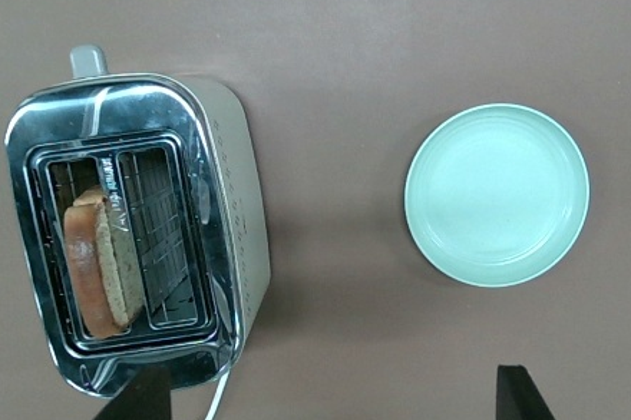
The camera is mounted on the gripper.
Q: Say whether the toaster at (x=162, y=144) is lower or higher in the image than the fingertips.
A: Higher.
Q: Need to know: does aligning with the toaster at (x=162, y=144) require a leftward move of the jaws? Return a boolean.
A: True
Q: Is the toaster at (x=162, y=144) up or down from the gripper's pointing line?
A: Up.
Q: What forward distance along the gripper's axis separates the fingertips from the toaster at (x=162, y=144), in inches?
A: About 9.8 inches.
